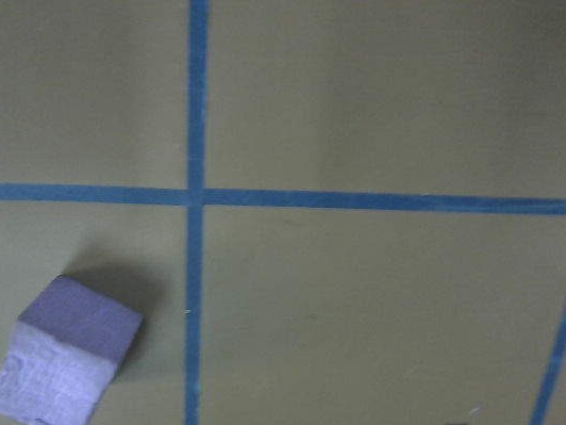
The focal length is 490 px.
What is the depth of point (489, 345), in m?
0.326
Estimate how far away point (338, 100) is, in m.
0.271
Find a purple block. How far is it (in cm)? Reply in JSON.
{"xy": [63, 357], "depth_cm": 25.5}
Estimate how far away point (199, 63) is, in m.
0.264
